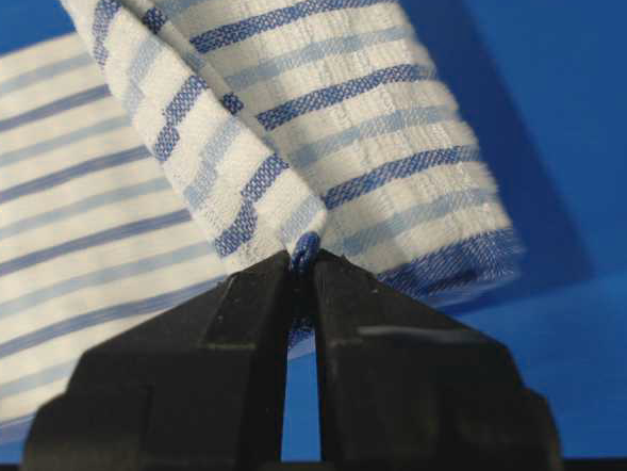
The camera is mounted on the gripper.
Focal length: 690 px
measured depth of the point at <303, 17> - 21.8 cm
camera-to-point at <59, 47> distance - 24.2 cm
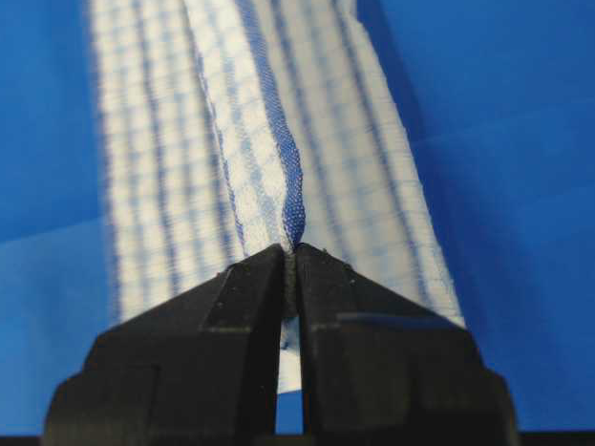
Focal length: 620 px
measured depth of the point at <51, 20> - 33.1 cm
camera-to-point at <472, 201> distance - 25.2 cm
